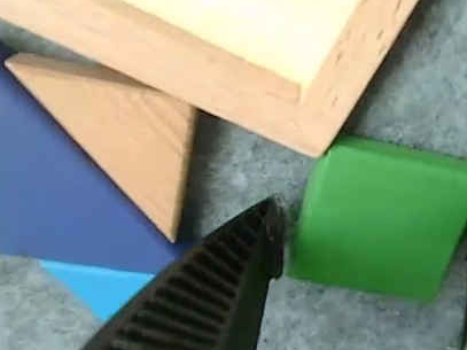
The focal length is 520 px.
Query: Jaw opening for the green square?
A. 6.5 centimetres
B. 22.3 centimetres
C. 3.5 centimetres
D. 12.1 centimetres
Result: C
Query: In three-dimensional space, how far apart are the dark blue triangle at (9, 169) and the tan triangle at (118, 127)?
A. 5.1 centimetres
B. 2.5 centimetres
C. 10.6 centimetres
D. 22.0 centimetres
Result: B
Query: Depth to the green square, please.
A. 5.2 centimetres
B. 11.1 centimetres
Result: B
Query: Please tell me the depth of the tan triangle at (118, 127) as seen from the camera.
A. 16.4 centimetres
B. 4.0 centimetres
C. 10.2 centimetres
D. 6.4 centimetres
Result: C
